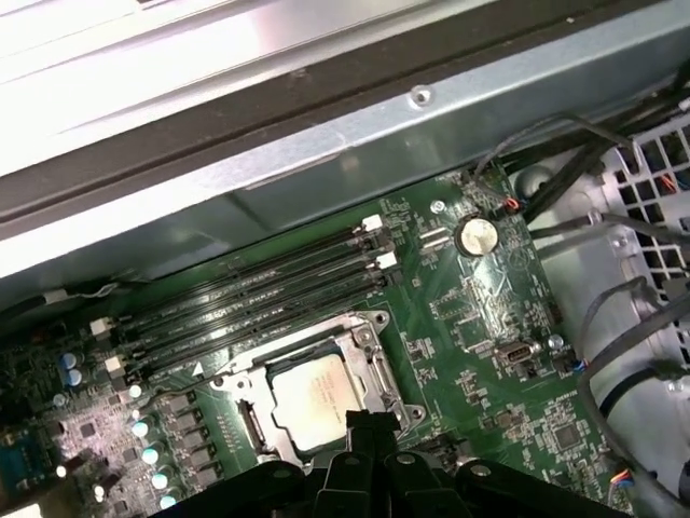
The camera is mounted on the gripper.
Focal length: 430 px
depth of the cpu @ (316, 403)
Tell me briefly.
Looks like 22.4cm.
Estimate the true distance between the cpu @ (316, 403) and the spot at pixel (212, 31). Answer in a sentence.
It comes to 22.7cm.
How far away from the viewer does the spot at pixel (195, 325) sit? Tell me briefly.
Somewhere near 23.0cm.
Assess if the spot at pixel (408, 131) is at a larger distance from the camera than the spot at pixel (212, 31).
no
